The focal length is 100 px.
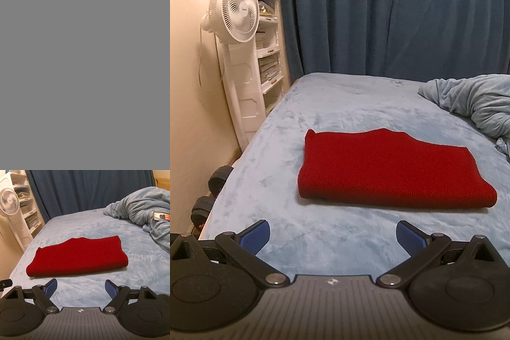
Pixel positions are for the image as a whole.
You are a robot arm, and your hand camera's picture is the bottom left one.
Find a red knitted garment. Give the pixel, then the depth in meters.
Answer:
(76, 257), 0.485 meters

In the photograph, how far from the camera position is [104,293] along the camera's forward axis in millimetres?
338

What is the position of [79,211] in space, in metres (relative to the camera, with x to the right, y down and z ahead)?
(-0.081, -0.714, 1.488)

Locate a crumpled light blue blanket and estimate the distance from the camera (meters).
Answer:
[145, 210], 0.588 meters

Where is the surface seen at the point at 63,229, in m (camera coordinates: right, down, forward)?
(-0.229, -0.273, 0.988)

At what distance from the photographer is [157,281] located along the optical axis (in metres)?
0.315

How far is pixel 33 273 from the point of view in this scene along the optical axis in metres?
0.439

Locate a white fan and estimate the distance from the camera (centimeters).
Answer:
[8,204], 65.4 centimeters

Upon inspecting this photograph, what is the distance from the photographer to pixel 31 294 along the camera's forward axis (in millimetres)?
79

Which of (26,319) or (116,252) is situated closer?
(26,319)

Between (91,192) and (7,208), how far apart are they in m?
1.189

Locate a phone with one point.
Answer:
[164,217]

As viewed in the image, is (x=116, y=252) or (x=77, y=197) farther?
(x=77, y=197)

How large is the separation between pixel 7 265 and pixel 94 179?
1.690 m

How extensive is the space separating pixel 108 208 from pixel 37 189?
116.3 centimetres

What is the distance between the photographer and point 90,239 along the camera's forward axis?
24.73 inches

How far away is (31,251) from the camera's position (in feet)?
2.345

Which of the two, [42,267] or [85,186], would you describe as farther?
[85,186]

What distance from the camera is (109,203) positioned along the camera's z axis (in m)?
1.368

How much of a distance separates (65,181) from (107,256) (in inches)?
53.94

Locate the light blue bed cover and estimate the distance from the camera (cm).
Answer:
(82,225), 96.9 cm

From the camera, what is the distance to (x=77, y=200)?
138.0 centimetres
